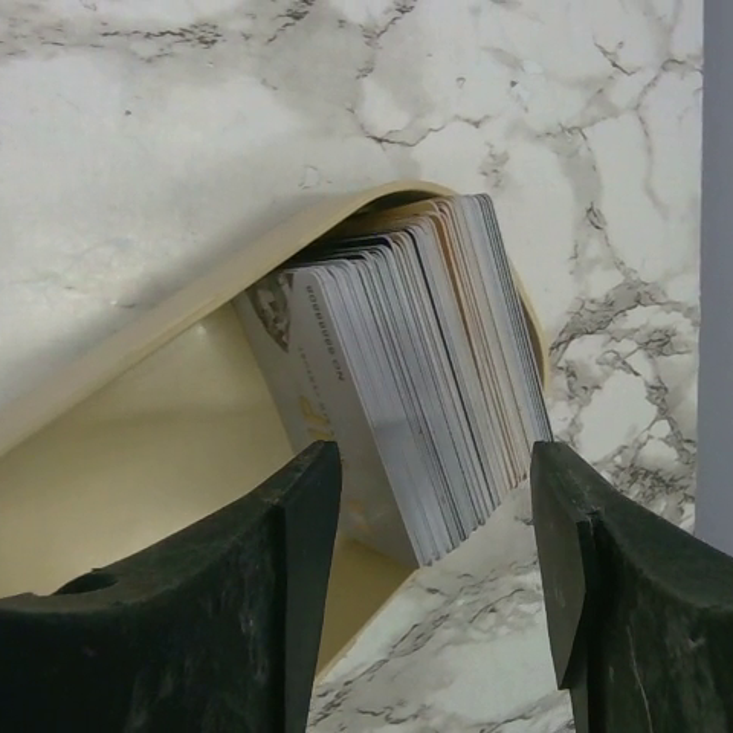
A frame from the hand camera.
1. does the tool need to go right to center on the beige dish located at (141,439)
No
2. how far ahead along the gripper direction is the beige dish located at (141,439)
Estimated 2.1 centimetres.
